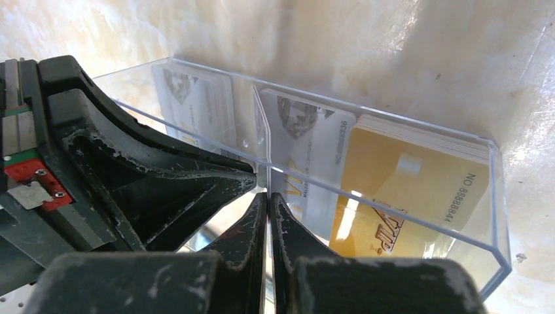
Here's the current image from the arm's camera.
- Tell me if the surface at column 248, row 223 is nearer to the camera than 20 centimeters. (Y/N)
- Y.
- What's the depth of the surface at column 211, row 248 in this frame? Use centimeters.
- Approximately 7.8 centimeters.
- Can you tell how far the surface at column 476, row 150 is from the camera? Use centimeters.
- Approximately 10.9 centimeters.
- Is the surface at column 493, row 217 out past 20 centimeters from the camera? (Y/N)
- N.
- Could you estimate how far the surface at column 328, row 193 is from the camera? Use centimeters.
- Approximately 14.4 centimeters.
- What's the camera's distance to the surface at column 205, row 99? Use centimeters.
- Approximately 17.1 centimeters.
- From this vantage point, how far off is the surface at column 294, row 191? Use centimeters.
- Approximately 15.7 centimeters.
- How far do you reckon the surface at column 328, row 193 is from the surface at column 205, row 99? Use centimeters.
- Approximately 9.2 centimeters.
